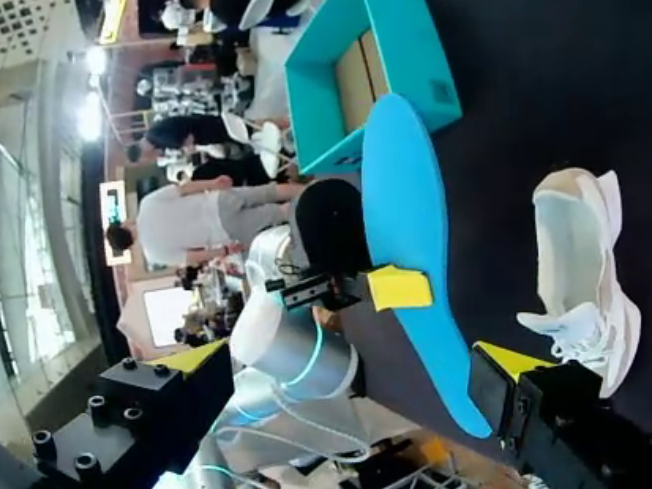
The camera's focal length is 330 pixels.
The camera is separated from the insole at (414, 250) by 201 mm.
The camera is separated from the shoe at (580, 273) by 299 mm.
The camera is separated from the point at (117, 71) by 4522 mm.
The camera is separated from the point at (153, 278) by 6365 mm.
